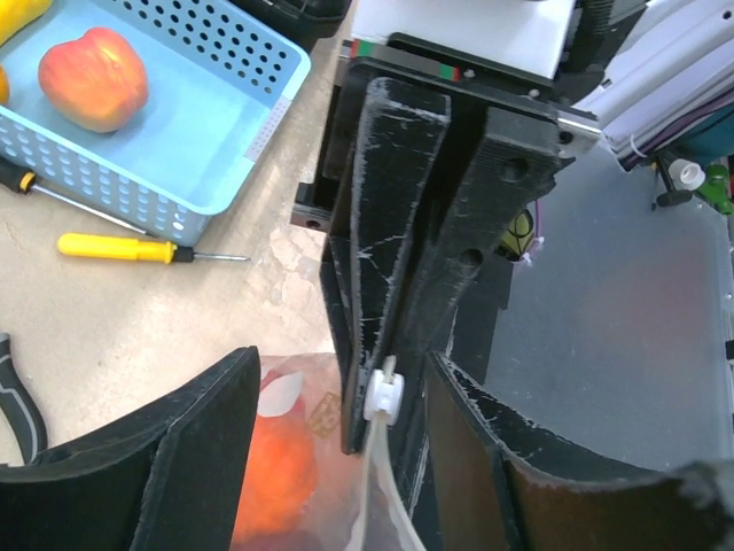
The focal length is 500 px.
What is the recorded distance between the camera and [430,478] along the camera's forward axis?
440 millimetres

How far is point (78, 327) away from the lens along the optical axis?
14.48 inches

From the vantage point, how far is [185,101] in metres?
0.48

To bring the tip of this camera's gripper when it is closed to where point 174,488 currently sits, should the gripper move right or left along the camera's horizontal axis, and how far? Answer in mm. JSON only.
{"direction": "left", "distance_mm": 24}

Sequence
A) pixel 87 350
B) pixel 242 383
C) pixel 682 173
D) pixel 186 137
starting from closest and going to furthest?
pixel 242 383 → pixel 87 350 → pixel 186 137 → pixel 682 173

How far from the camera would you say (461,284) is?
0.515 ft

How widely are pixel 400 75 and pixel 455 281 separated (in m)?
0.06

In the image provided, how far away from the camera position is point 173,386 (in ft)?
1.25

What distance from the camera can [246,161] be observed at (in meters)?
0.39

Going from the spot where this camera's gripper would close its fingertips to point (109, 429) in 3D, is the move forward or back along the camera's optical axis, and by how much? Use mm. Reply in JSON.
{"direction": "back", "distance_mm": 64}

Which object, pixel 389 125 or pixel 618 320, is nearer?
pixel 389 125

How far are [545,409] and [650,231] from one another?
385 millimetres

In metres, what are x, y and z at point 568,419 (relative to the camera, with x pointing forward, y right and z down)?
(0.536, 0.219, 0.156)

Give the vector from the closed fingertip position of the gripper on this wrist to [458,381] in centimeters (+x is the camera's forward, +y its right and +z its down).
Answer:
(-3.3, 2.9, 0.0)

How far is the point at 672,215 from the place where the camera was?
31.05 inches

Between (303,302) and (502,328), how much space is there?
22.7cm

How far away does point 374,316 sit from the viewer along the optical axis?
15.7cm

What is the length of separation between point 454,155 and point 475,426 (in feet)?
0.28

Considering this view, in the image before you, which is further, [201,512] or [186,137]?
[186,137]

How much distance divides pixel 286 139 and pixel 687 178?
2.133 ft

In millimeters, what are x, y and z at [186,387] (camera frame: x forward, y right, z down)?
(107, -39, 24)

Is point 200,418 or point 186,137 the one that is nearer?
point 200,418

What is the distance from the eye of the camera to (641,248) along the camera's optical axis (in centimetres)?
71.5

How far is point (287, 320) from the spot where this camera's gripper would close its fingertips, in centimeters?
30.4

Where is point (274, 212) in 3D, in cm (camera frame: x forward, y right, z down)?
(48.1, -9.0, -6.1)

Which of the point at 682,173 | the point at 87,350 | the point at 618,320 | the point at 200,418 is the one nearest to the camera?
the point at 200,418

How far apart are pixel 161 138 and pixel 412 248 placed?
0.38m
